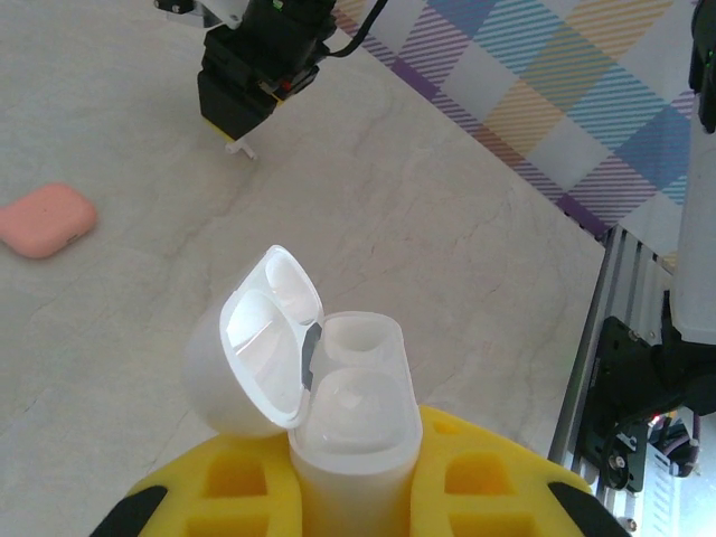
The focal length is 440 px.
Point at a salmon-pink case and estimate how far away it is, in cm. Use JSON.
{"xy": [48, 218], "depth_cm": 30.8}
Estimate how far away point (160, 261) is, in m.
0.346
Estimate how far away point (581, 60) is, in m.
0.590
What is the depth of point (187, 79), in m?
0.467
